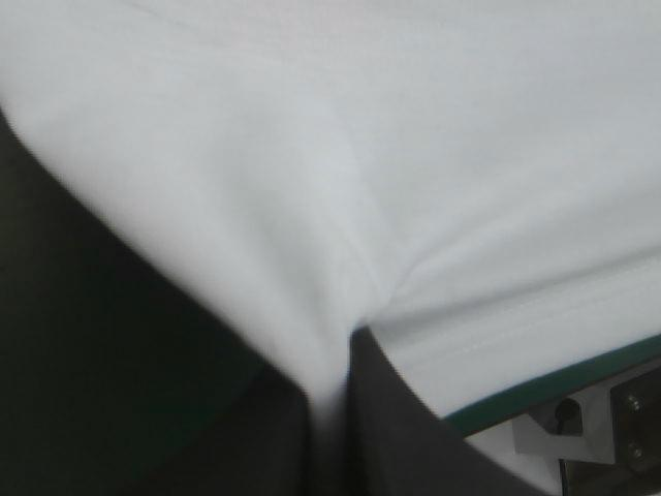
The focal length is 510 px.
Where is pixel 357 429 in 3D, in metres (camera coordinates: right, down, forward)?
(0.005, 0.032, 0.079)

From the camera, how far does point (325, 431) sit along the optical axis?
0.294ft

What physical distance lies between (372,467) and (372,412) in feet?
0.05

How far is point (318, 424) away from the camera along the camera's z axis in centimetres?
8.9

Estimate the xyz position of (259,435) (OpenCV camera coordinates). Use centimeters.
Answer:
(-0.9, 3.0, 7.2)

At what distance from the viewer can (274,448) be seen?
68mm

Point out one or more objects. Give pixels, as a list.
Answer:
- T-shirt [341, 165]

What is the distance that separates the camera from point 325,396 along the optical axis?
3.52 inches

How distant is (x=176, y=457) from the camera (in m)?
0.07

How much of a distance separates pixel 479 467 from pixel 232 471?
0.03 meters

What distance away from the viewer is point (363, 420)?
0.253 ft

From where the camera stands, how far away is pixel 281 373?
0.09m

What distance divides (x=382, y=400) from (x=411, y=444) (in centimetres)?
1.3

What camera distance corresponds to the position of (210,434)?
73mm
